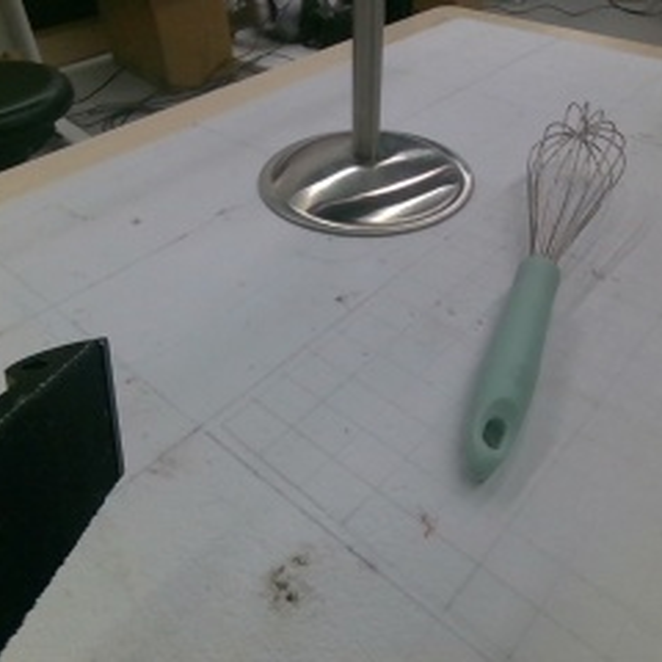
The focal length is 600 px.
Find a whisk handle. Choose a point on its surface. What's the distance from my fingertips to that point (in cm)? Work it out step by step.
Where the fingertips would meet: pixel (396, 370), depth ≈ 11.4 cm
Whisk handle: pixel (508, 370), depth ≈ 25.7 cm
Forward = object depth − fingertip depth = 25.7 − 11.4 = 14.3 cm
Right of the fingertips ≈ 6.1 cm
Down from the fingertips ≈ 1.0 cm
Distance = √(forward² + right² + down²) = √(14.3² + 6.1² + 1.0²) = 15.6 cm
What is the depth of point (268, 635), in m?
0.20
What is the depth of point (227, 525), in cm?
22.8
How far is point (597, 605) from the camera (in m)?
0.20
